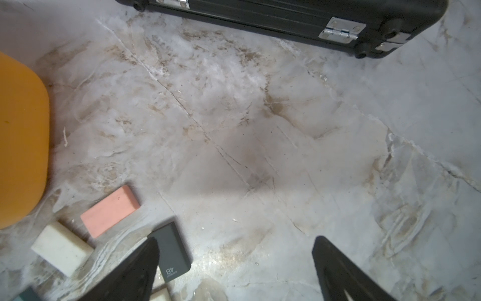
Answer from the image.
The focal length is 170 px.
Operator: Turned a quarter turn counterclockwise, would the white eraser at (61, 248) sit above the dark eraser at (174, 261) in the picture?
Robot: no
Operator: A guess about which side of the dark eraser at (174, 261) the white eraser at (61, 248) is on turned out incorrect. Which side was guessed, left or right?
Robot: right
